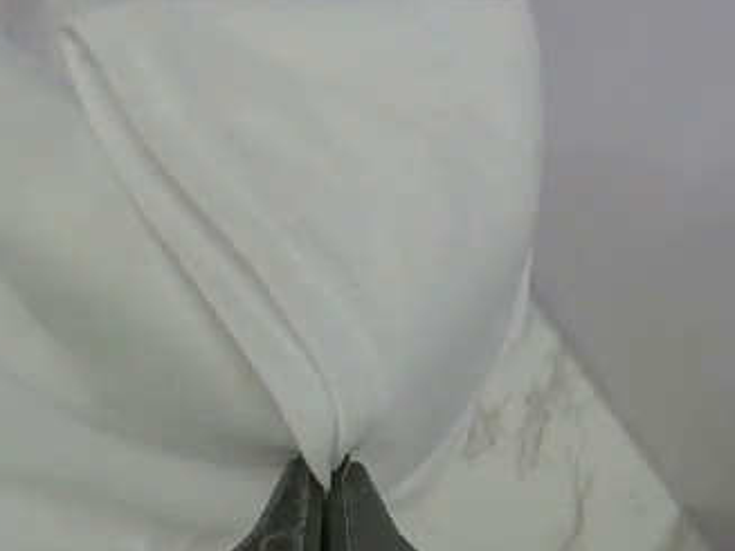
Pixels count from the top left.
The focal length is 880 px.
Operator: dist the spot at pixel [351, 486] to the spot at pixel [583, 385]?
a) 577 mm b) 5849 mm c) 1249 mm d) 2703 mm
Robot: a)
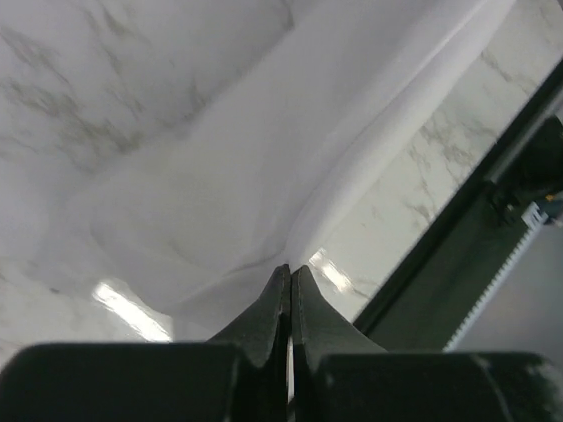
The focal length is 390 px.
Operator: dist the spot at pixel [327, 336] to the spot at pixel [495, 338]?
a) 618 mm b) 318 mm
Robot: a)
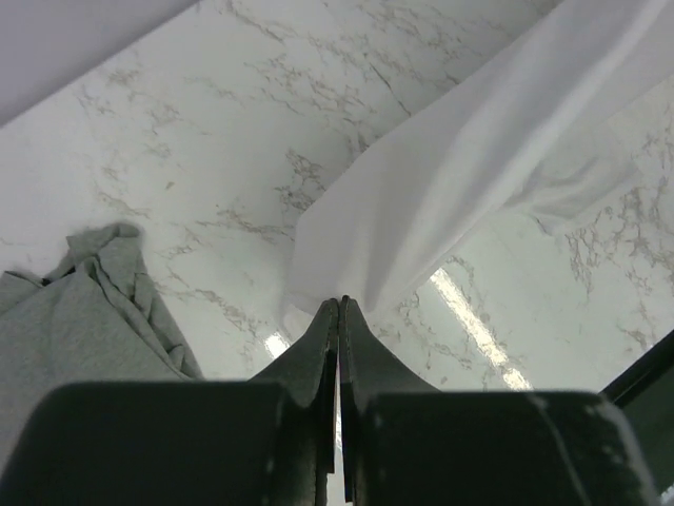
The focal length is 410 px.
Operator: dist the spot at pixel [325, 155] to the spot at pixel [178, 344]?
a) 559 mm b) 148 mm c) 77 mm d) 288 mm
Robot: d)
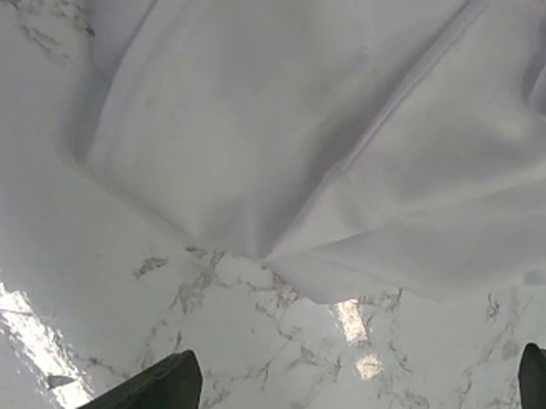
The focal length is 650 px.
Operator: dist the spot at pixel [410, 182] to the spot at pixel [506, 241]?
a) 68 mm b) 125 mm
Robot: a)
